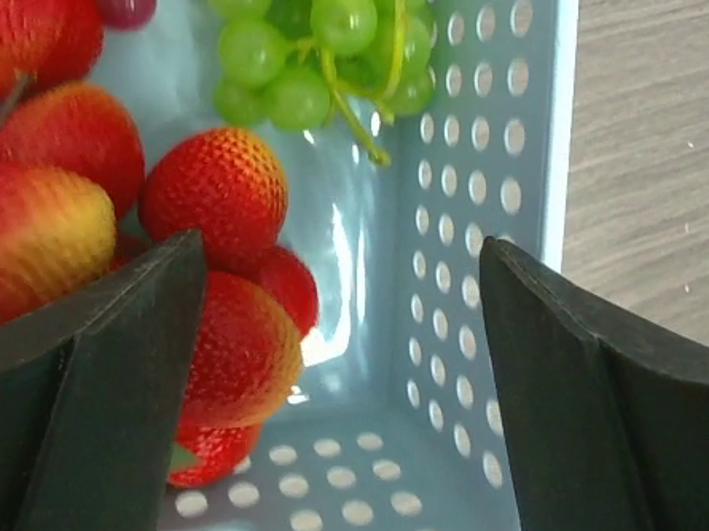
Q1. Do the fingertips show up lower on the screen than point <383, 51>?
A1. Yes

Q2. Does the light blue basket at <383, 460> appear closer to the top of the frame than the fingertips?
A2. No

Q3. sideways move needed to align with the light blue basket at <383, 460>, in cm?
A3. Right 1.3 cm

